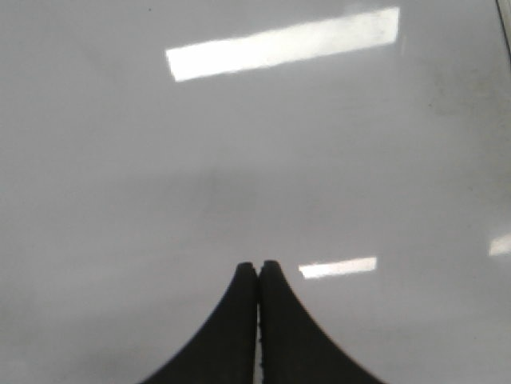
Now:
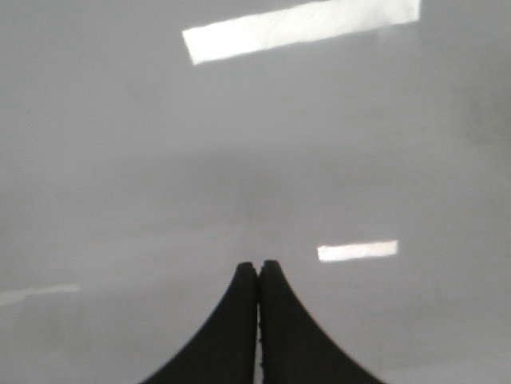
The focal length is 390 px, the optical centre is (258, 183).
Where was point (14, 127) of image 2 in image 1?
out of view
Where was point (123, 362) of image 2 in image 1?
[80, 342]
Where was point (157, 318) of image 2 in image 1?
[118, 294]
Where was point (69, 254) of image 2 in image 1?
[26, 229]
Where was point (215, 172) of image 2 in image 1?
[180, 143]
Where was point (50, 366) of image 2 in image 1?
[2, 347]
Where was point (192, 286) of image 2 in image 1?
[155, 260]
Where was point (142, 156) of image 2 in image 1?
[105, 127]
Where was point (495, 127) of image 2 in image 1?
[459, 97]
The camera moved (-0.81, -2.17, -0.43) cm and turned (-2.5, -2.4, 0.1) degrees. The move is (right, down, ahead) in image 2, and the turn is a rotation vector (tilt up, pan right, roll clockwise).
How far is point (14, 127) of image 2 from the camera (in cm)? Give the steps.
Match in image 1: out of view, so can't triangulate
Estimated depth ≈ 20.3 cm
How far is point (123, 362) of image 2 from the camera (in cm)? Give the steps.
Match in image 1: (80, 342)
Lens distortion: small
With the camera's turn undone = (80, 342) rotated by (2.5, 2.4, -0.1) degrees = (102, 320)
Disparity in y = 320 − 362 = -42 px
Pixels from centre = 320 − 183 = 137 px
Depth = (focal length × move down − pixels from centre × move ahead) / disparity = (390 × (-2.17) − 137 × (-0.43)) / (-42) = (-846.3 − (-58.91)) / (-42) = -787.39 / (-42) = 18.7 cm
